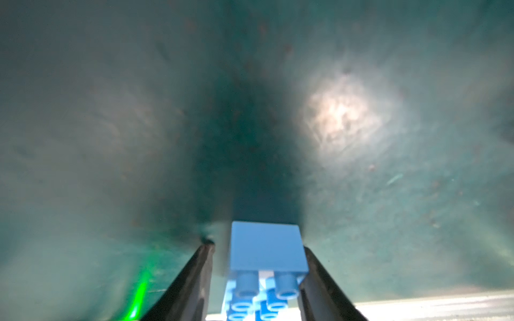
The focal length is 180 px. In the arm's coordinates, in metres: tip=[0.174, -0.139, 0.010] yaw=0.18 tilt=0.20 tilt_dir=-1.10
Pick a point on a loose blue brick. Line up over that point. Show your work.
Loose blue brick: pixel (266, 246)
Where the gripper would land: (254, 249)
Offset right in the image ≈ 0.004 m
Offset up in the image ≈ 0.025 m
Image right, in the arm's axes = (cos(yaw), sin(yaw)) = (cos(0.18), sin(0.18)) = (0.984, 0.179)
Image up, in the arm's axes = (-sin(yaw), cos(yaw)) = (-0.179, 0.984)
Move = offset right × image right + offset up × image up = 0.004 × (0.984, 0.179) + 0.025 × (-0.179, 0.984) = (-0.001, 0.025) m
Goal = tip + move = (0.174, -0.139) + (-0.001, 0.025) = (0.173, -0.114) m
Distance to move = √((-0.001)² + 0.025²) = 0.025 m
Lined up before the move (within 0.02 m)? 0.025 ≥ 0.02, so no
